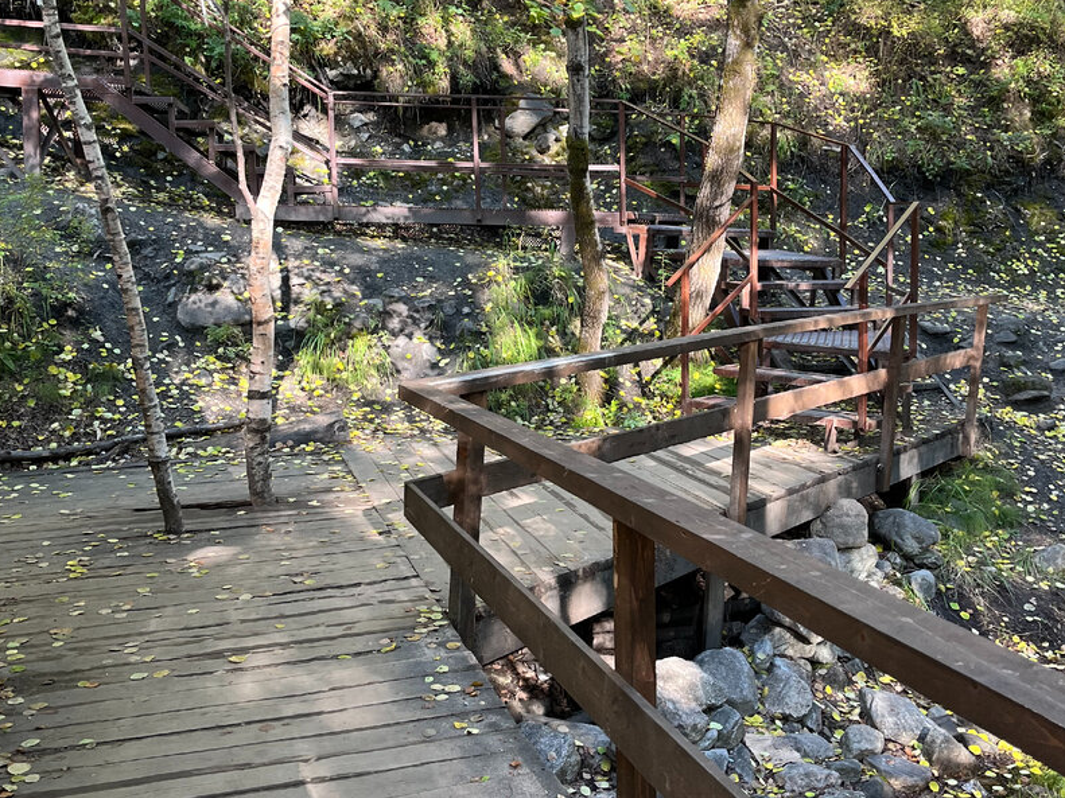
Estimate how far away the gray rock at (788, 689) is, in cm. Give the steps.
Opposite edges: (788, 660), (788, 719)
Real size ≈ 32.0 cm
Size in pixels = 719 − 660 = 59 px
Focal length ≈ 1000 px
Depth = focal length × real size / size in pixels = 1000 × 32.0 / 59 = 542.4 cm
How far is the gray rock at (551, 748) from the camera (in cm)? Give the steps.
Opposite edges: (527, 721), (570, 784)
Real size ≈ 30.5 cm
Size in pixels = √((570 − 527)² + (784 − 721)²) = 76 px
Depth = focal length × real size / size in pixels = 1000 × 30.5 / 76 = 401.3 cm
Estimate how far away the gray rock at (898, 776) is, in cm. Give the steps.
Opposite edges: (866, 759), (927, 786)
Real size ≈ 33.2 cm
Size in pixels = √((927 − 866)² + (786 − 759)²) = 67 px
Depth = focal length × real size / size in pixels = 1000 × 33.2 / 67 = 495.5 cm
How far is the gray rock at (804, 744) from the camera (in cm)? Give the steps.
Opposite edges: (787, 733), (831, 758)
Real size ≈ 25.2 cm
Size in pixels = √((831 − 787)² + (758 − 733)²) = 51 px
Depth = focal length × real size / size in pixels = 1000 × 25.2 / 51 = 494.1 cm
